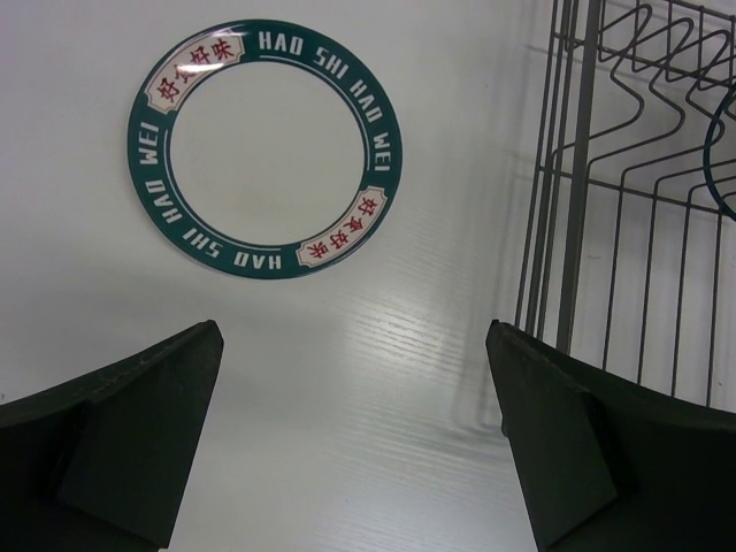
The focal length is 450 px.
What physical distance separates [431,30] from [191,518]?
1.259ft

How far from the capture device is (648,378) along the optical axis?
34.8 cm

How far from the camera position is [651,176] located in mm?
368

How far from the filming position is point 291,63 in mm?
320

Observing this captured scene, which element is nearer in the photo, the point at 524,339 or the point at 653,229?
the point at 524,339

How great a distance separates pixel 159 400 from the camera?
105 millimetres

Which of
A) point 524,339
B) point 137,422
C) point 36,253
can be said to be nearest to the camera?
point 137,422

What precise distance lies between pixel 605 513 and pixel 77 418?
92 millimetres

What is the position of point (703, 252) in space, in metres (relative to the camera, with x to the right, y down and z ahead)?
(0.274, -0.020, 0.369)

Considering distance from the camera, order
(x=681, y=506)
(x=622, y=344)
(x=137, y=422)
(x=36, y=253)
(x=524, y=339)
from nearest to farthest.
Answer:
(x=681, y=506) < (x=137, y=422) < (x=524, y=339) < (x=36, y=253) < (x=622, y=344)

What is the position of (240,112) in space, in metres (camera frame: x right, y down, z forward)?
(-0.091, -0.114, 0.311)

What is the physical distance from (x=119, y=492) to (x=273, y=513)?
0.761ft

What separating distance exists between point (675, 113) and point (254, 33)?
13.64 inches

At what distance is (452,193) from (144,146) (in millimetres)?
214

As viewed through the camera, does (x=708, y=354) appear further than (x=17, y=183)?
Yes

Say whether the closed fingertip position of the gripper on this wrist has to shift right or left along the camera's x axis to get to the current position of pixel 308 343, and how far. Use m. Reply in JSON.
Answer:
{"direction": "left", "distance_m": 0.036}

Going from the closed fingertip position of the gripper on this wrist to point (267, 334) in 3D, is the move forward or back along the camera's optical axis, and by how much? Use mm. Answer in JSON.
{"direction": "forward", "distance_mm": 152}

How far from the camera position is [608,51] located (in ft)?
1.211

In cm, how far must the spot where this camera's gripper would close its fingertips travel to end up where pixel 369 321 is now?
16.5

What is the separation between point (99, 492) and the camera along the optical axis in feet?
0.269

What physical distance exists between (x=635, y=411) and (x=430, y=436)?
257mm

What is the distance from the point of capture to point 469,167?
33.9 centimetres

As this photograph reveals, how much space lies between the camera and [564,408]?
3.60 inches

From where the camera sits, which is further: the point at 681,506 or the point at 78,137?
the point at 78,137

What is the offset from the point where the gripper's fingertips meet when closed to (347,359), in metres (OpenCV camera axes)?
(-0.010, 0.038, 0.160)

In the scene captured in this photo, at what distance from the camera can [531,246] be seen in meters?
0.342

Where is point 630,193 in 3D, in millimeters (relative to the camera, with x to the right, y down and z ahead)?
(210, -67, 362)
